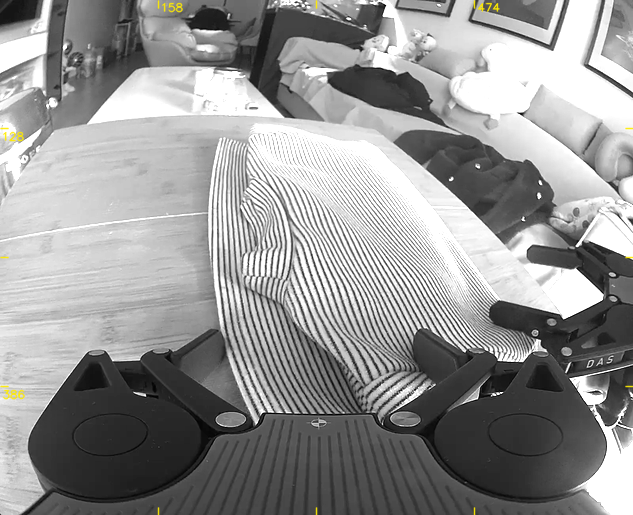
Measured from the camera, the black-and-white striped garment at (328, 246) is 19.4 centimetres away.
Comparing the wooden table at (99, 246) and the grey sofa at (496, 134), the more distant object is the grey sofa.
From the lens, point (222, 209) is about 22.1 centimetres away.
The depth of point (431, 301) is 18.3 centimetres.
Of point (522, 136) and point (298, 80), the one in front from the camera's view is point (522, 136).
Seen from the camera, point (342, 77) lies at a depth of 137.8 centimetres.
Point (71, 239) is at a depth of 16.8 centimetres.
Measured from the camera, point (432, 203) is 36.6 centimetres away.
